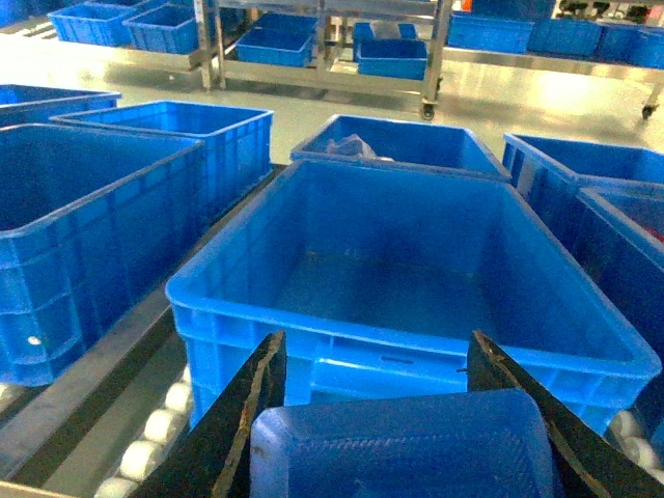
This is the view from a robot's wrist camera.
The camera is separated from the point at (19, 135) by 69.0 centimetres.
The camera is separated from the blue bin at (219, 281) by 35.2 centimetres.
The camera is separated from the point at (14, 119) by 85.5 centimetres.
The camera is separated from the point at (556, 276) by 38.9 centimetres.
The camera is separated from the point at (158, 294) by 53.3 centimetres.
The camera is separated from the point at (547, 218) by 74.4 centimetres.
